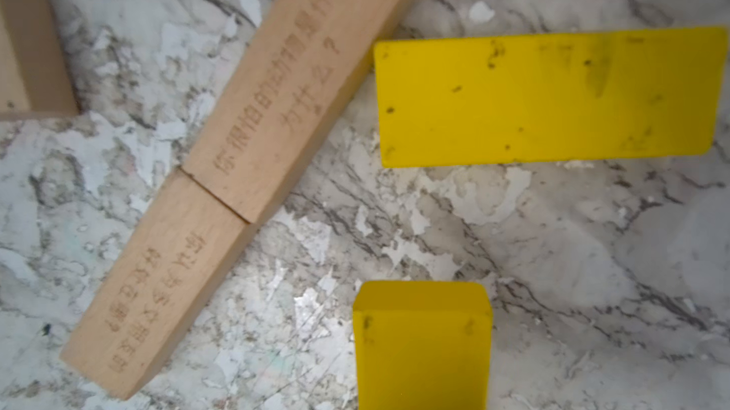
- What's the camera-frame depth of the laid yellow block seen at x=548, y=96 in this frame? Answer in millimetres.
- 91mm
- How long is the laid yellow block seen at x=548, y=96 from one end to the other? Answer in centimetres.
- 9.1cm
